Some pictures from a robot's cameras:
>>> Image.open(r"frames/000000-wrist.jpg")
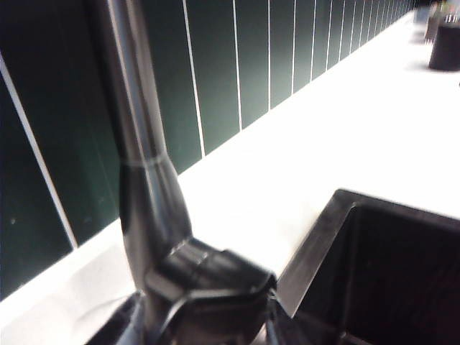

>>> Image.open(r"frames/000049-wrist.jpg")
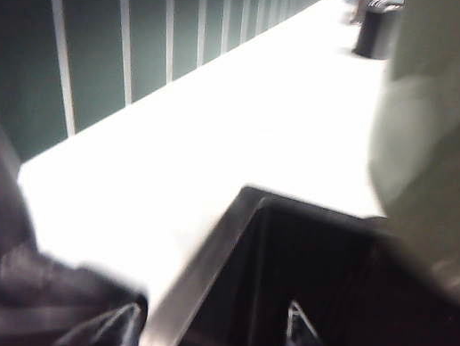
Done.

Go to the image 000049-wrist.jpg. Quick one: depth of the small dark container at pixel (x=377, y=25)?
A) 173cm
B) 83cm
B
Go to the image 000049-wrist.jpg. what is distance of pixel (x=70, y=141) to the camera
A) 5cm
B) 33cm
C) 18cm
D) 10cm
B
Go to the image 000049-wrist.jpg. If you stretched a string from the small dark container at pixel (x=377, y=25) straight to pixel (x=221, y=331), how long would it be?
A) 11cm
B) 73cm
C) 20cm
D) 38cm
B
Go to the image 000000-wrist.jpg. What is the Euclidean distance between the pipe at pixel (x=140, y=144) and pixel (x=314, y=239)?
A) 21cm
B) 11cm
A
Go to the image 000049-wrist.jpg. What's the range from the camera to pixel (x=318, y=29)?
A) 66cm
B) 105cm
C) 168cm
B
